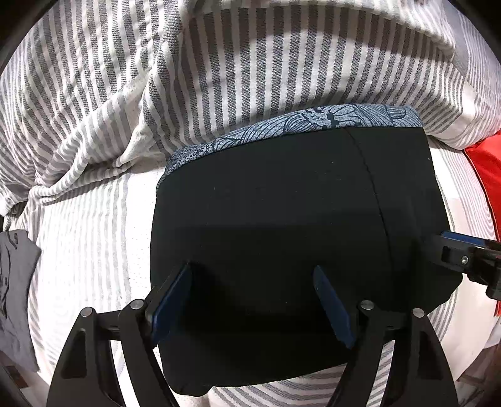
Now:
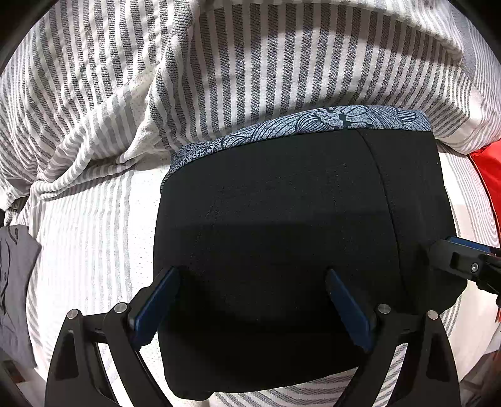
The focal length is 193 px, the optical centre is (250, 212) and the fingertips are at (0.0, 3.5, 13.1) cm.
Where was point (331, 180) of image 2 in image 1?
[319, 179]
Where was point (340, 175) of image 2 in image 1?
[328, 173]
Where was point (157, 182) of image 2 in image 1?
[153, 184]
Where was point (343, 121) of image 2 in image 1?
[331, 121]
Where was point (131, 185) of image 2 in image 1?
[128, 188]
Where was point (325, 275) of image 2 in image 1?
[312, 272]
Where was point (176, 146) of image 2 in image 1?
[171, 149]
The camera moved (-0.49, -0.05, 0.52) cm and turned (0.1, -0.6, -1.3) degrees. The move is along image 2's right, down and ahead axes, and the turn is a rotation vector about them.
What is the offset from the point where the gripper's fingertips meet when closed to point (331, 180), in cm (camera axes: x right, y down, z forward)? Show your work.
Match in image 1: (319, 179)
Lens distortion: small
Corrected for the turn = (319, 179) rotated by (-0.1, 0.6, 1.3) degrees = (322, 181)
Shift in x = 322 - 331 = -9 px, too small to triangulate
Depth ≈ 13.9 cm
Right of the camera ≈ 6.3 cm
Down from the camera ≈ -2.5 cm
From the fingertips = (right, down, depth) - fingertips = (6.3, -2.5, 13.9) - (0.0, 3.5, 13.1) = (6.3, -6.0, 0.8) cm
Between the fingers? no
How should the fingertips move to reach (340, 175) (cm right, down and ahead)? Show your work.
Match in image 1: (328, 173)
Lens distortion: small
Corrected for the turn = (328, 173) rotated by (-0.1, 0.6, 1.3) degrees = (331, 175)
Shift in x = 331 - 340 = -9 px, too small to triangulate
Depth ≈ 13.9 cm
Right of the camera ≈ 7.1 cm
Down from the camera ≈ -3.0 cm
From the fingertips = (right, down, depth) - fingertips = (7.1, -3.0, 13.9) - (0.0, 3.5, 13.1) = (7.1, -6.5, 0.8) cm
Between the fingers? no
